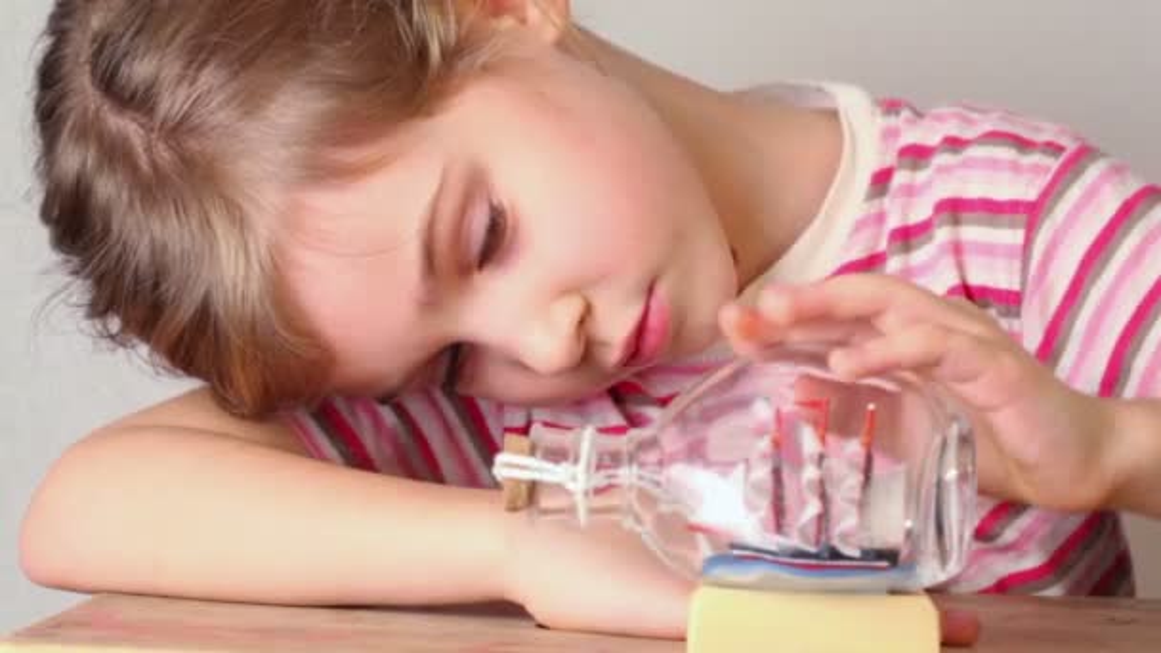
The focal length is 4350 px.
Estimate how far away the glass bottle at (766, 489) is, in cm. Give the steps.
Edges: (493, 459), (978, 486)
True size ≈ 14.0 cm
Size in pixels = √((978 - 493)² + (486 - 459)²) = 486 px
Distance from the camera = focal length × true size / size in pixels = 4350 × 14.0 / 486 = 125.3 cm
